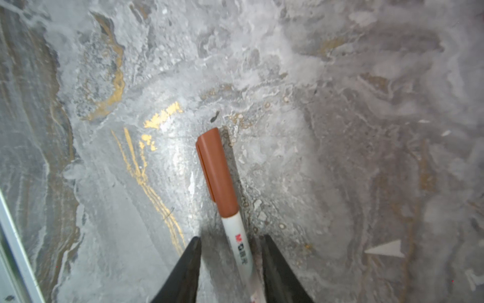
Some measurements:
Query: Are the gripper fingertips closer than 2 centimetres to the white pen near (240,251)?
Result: Yes
